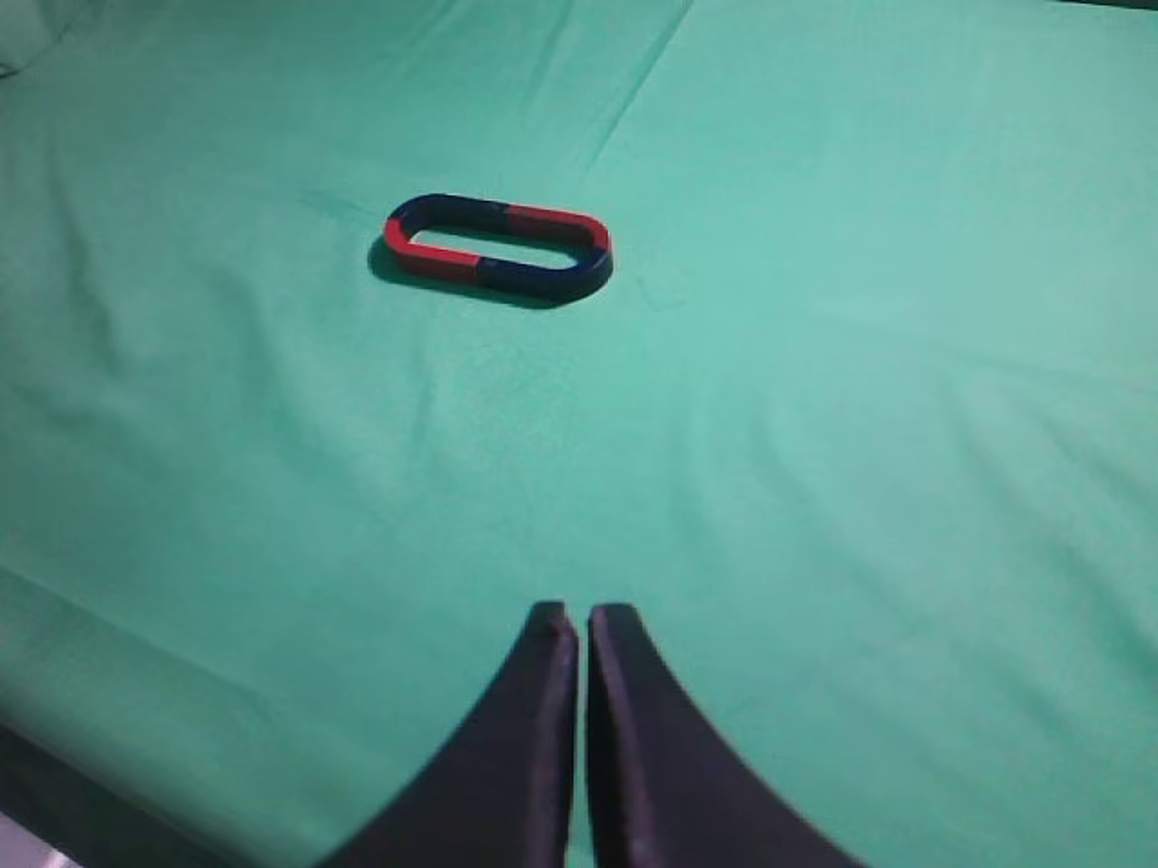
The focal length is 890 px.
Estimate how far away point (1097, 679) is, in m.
0.388
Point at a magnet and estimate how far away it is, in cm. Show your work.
Position in the image: (545, 275)
Edge pixels: (384, 232), (611, 264)
Apparent size = sqrt((611 - 384)**2 + (264 - 232)**2) = 229 px
True size ~ 14.9 cm
Distance from the camera = focal length * true size / apparent size = 890 * 14.9 / 229 = 57.9 cm
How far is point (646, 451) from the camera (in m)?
0.482
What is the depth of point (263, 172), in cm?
65.1
